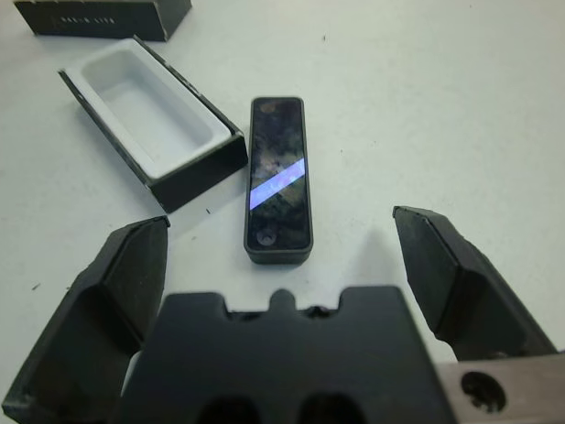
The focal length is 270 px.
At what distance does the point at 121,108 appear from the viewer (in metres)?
0.160

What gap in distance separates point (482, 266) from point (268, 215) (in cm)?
7.4

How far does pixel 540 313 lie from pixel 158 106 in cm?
21.1

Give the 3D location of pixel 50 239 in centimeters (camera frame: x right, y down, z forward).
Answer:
(-10.4, 1.2, 12.3)

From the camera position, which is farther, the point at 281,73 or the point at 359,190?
the point at 281,73

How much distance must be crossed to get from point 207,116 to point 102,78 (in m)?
0.077

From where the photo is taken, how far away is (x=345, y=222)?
0.416 ft

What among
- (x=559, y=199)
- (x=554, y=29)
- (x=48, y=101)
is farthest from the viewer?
(x=554, y=29)

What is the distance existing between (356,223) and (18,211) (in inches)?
6.34

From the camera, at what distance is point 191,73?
7.20 inches

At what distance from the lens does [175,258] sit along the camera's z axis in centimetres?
11.8

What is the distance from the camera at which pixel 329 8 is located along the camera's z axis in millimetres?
230

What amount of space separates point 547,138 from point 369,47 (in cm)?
12.9

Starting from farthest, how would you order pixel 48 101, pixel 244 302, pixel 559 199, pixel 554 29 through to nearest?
pixel 554 29 → pixel 48 101 → pixel 559 199 → pixel 244 302

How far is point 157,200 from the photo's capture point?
12.1 centimetres

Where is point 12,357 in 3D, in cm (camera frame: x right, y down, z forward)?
(-10.2, 5.5, 9.8)

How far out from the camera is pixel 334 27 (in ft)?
0.705

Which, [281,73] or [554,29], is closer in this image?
[281,73]

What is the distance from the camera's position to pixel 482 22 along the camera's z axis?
22.6cm

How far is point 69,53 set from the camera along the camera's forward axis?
19.5cm

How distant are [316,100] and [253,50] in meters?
0.065

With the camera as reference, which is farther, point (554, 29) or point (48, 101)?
point (554, 29)

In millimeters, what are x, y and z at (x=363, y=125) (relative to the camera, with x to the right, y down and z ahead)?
(47, -50, 160)
